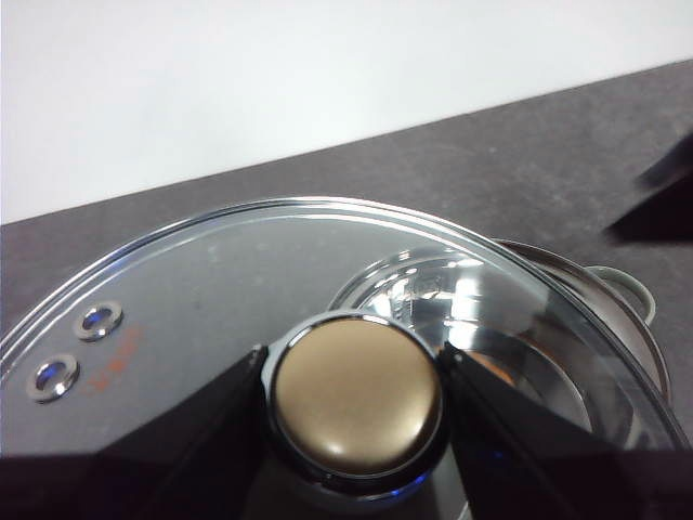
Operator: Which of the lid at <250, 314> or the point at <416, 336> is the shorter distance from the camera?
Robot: The point at <416, 336>
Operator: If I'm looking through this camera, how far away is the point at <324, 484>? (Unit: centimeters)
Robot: 9.4 cm
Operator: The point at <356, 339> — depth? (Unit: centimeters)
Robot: 11.3 cm
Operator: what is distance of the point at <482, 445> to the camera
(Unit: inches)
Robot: 3.8 in
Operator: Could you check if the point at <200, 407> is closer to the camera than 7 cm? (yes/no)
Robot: No
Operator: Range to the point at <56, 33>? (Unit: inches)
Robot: 24.9 in
